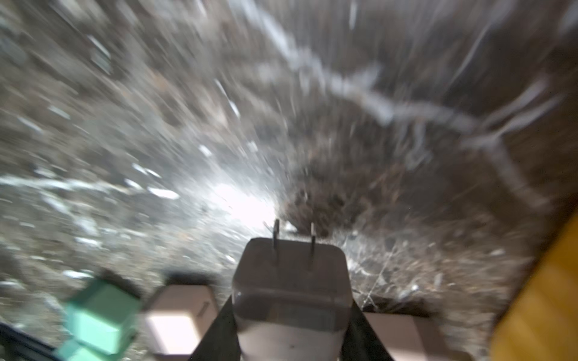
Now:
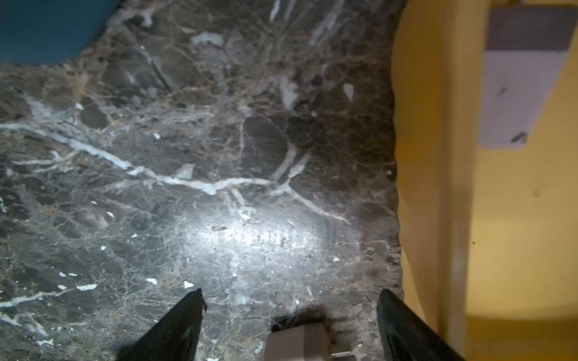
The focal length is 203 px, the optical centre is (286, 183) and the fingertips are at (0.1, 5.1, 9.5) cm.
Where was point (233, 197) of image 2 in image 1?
[412, 132]
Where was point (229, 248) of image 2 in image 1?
[367, 198]
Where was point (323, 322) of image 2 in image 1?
[431, 319]
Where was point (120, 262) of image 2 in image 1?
[218, 174]
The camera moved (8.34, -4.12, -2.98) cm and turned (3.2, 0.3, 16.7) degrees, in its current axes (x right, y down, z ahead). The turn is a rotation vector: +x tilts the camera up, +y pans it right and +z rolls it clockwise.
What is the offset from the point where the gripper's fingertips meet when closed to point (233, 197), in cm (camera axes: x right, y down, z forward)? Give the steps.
Same point in image 1: (412, 132)
Lens distortion: small
With the camera's turn undone = (412, 132) rotated by (-3.2, -0.3, -16.7) degrees = (391, 111)
Parallax in x = 391 - 233 = 158 px
Pixels from centre = 391 - 286 = 105 px
Depth = (focal length · move right - pixels from centre · move ahead) / parallax = (203 · 8.34 - 105 · (-2.98)) / 158 = (1693.02 - (-312.9)) / 158 = 2005.92 / 158 = 12.7 cm
Right of the camera = (x - centre x) · depth / focal length = (233 - 286) · 12.7 / 203 = -3.3 cm
Down from the camera = (y - centre y) · depth / focal length = (197 - 183) · 12.7 / 203 = 0.9 cm
Offset = (right, down, depth) - fingertips = (-3.3, 0.9, 12.7) - (0.1, 5.1, 9.5) = (-3.4, -4.2, 3.2) cm
Between the fingers? no
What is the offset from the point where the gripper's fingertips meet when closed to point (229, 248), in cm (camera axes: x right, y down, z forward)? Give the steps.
Same point in image 1: (367, 198)
Lens distortion: small
With the camera's turn undone = (367, 198) rotated by (-3.2, -0.3, -16.7) degrees = (369, 185)
Parallax in x = 369 - 229 = 140 px
Pixels from centre = 369 - 286 = 83 px
Depth = (focal length · move right - pixels from centre · move ahead) / parallax = (203 · 8.34 - 83 · (-2.98)) / 140 = (1693.02 - (-247.34)) / 140 = 1940.36 / 140 = 13.9 cm
Right of the camera ≈ -3.9 cm
Down from the camera ≈ 4.2 cm
Offset = (right, down, depth) - fingertips = (-3.9, 4.2, 13.9) - (0.1, 5.1, 9.5) = (-4.0, -0.9, 4.4) cm
Between the fingers? no
